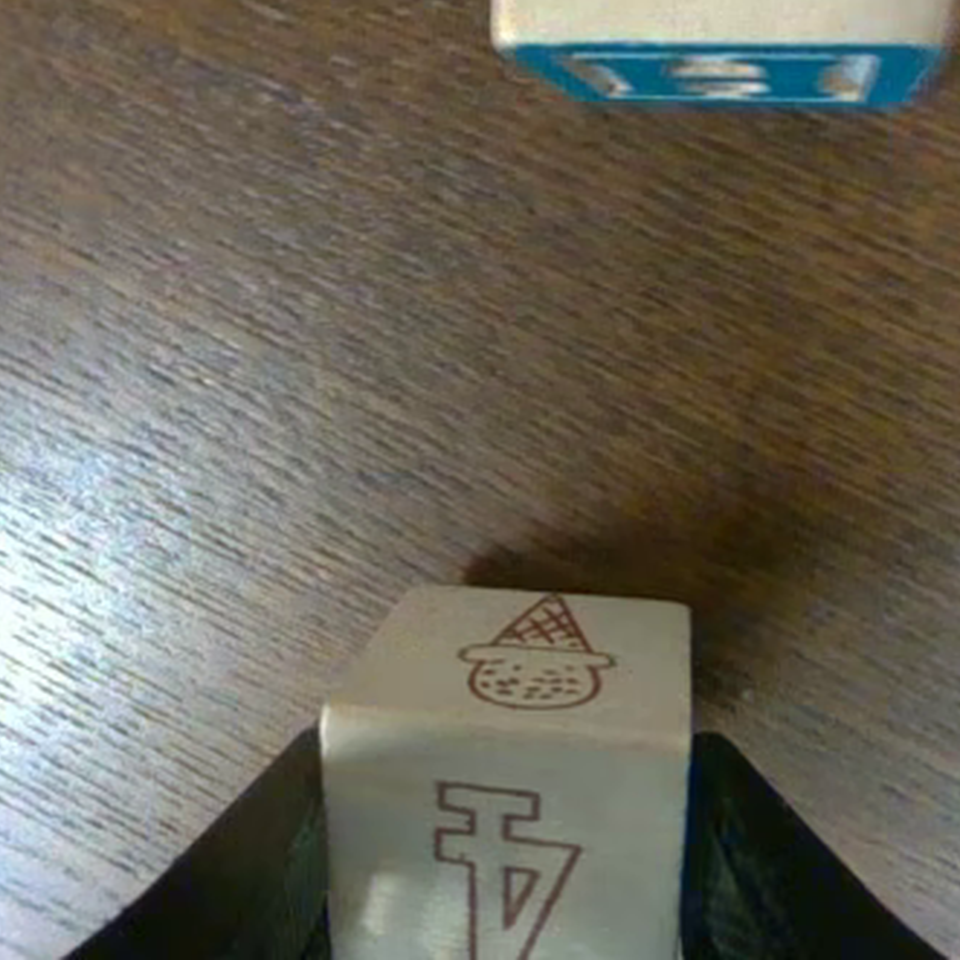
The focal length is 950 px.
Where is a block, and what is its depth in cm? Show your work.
Pixel: (506, 717)
Opposite edges: (323, 774), (685, 774)
Apparent size = 685 - 323 = 362 px
Physical size ≈ 2.9 cm
Distance = focal length * physical size / apparent size = 950 * 2.9 / 362 = 7.6 cm
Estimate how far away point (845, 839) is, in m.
0.101
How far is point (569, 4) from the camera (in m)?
0.063
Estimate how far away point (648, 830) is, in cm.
7.4
